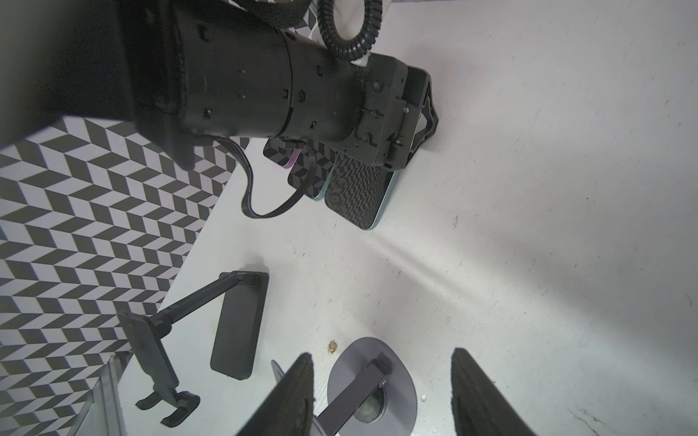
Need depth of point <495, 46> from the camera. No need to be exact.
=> 24 centimetres
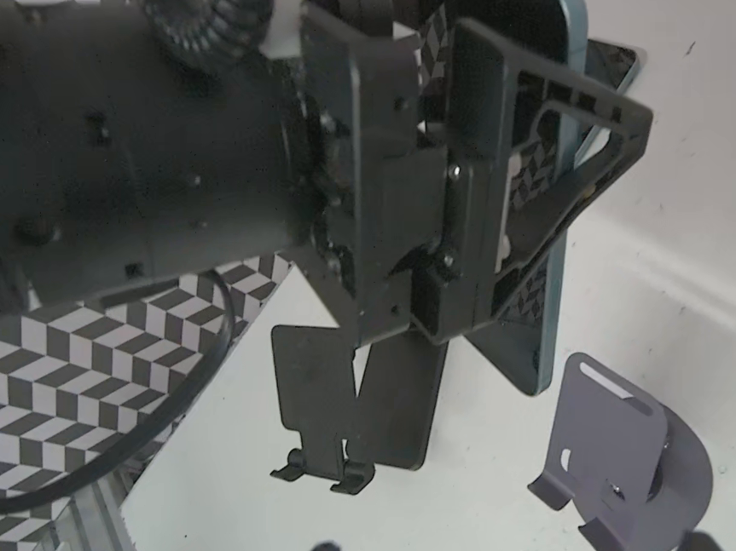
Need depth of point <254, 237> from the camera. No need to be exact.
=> 13 centimetres
